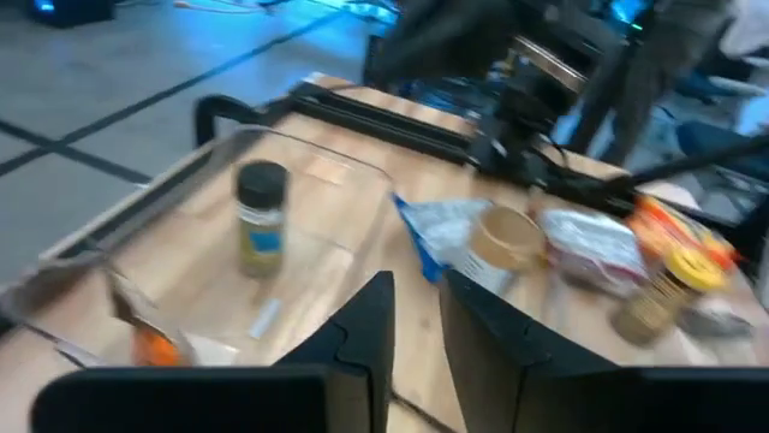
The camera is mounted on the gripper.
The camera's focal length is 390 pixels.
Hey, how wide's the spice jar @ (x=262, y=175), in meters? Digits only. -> 0.037
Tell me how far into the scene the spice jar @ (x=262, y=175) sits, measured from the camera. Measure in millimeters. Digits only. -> 327
